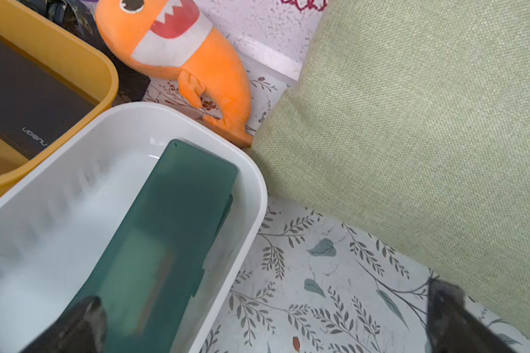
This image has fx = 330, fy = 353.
Would carrying the orange plush to the green case @ (149, 268) move it farther from the camera or closer to the camera?
closer
To keep away from the green case @ (149, 268), should the gripper head left or head right?
right
Without moving the gripper, would the orange plush need to be moved left to get in line with it? (Y/N)
N
To place the green case @ (149, 268) at the orange plush, would a person move it down or up in the picture?
up
